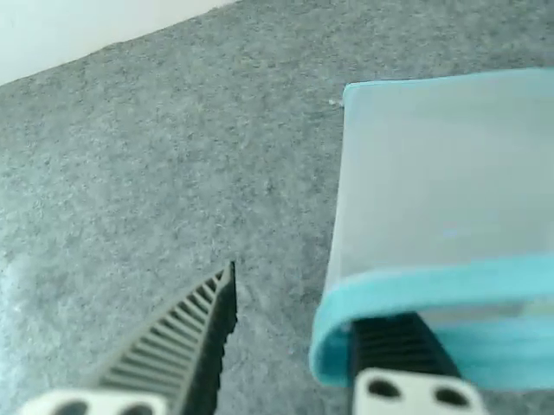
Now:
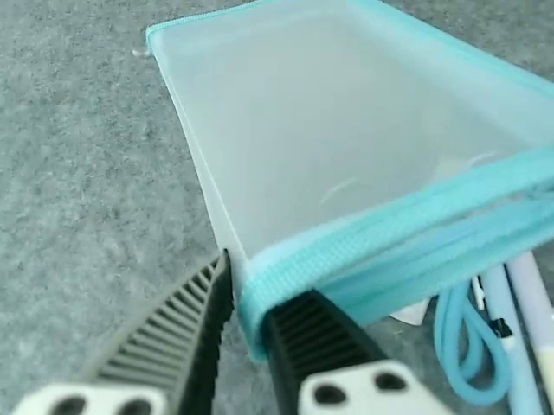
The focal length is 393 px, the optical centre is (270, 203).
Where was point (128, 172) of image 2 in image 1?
[252, 223]
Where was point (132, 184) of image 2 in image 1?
[256, 233]
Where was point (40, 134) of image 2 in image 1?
[178, 187]
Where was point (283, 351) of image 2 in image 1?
on the gripper
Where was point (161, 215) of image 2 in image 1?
[281, 262]
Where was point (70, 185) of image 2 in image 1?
[202, 232]
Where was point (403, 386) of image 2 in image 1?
on the gripper
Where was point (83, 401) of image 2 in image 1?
on the gripper
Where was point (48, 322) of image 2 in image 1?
hidden
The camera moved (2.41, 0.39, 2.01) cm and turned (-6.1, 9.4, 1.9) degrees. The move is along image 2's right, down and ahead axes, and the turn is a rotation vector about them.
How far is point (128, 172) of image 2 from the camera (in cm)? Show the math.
In image 1: (252, 223)
Lens distortion: small
Corrected for the turn = (252, 223) rotated by (6.1, -9.4, -1.9) degrees = (186, 183)
Shift in x = 186 - 128 = 58 px
Pixels from centre = 186 - 270 = -84 px
Depth = (focal length · move right - pixels from centre · move ahead) / shift = (393 · 2.41 - (-84) · 2.01) / 58 = (947.13 - (-168.84)) / 58 = 1115.97 / 58 = 19.2 cm
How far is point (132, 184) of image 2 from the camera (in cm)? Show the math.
In image 1: (256, 233)
Lens distortion: small
Corrected for the turn = (256, 233) rotated by (6.1, -9.4, -1.9) degrees = (191, 193)
Shift in x = 191 - 132 = 59 px
Pixels from centre = 191 - 270 = -79 px
Depth = (focal length · move right - pixels from centre · move ahead) / shift = (393 · 2.41 - (-79) · 2.01) / 59 = (947.13 - (-158.79)) / 59 = 1105.92 / 59 = 18.7 cm
